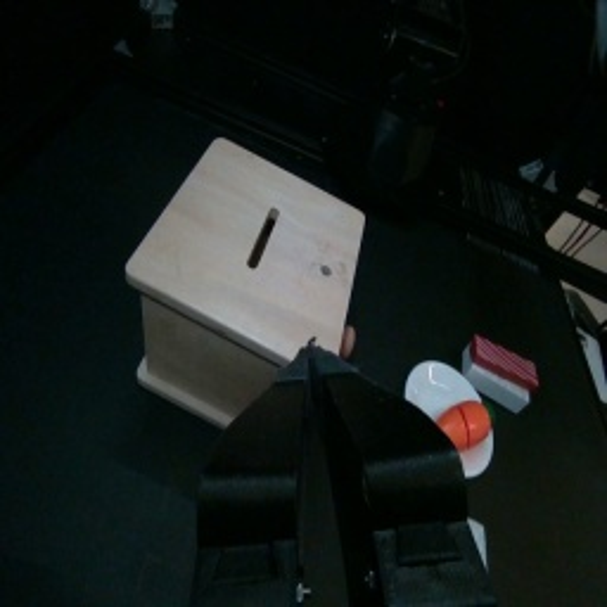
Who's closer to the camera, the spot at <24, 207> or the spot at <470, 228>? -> the spot at <24, 207>
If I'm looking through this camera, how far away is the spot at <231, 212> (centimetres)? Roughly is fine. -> ~29 cm
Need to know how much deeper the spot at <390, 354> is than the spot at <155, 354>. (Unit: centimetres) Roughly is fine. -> ~12 cm
